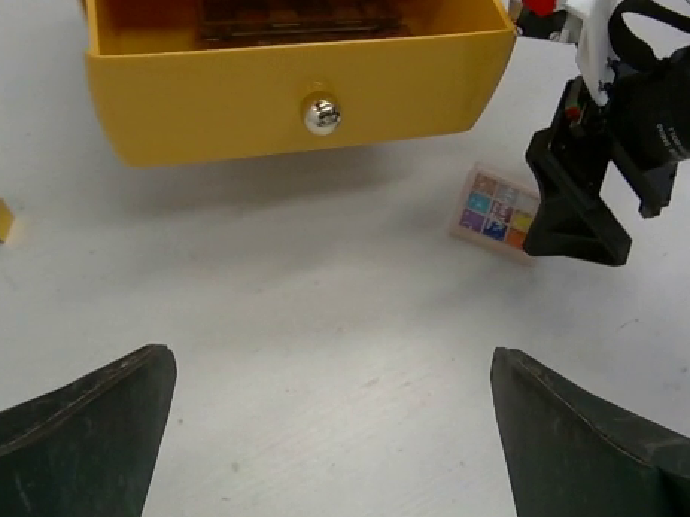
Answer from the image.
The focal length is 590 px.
By how much should the gripper move forward to bring its tips level with the small colourful palette seen at (x=497, y=210)? 0.269 m
fingertips to the drawer seen at (x=181, y=96) under 0.37 m? Reply YES or NO. YES
Left or right: where is the small colourful palette seen at (x=497, y=210) relative to the jaws? right
